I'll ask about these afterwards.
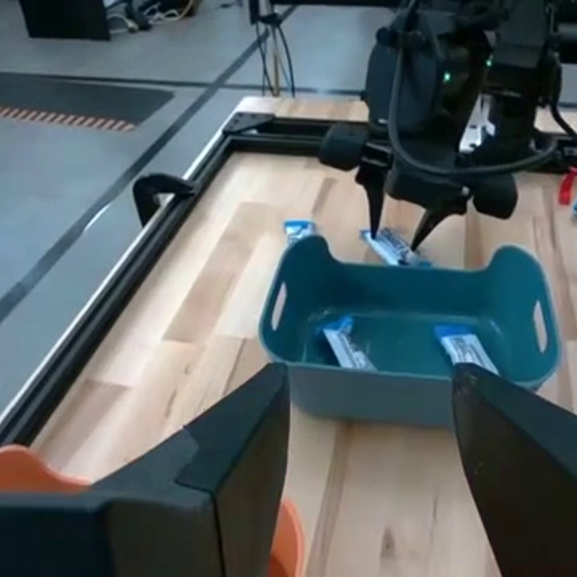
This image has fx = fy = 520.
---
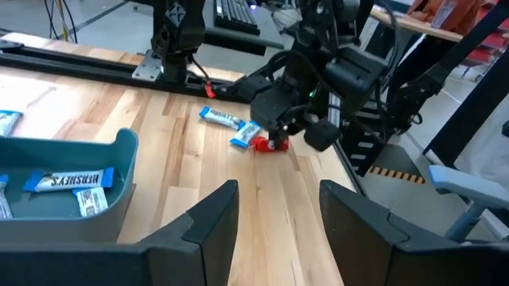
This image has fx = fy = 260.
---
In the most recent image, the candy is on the left.
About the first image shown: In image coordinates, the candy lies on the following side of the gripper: right.
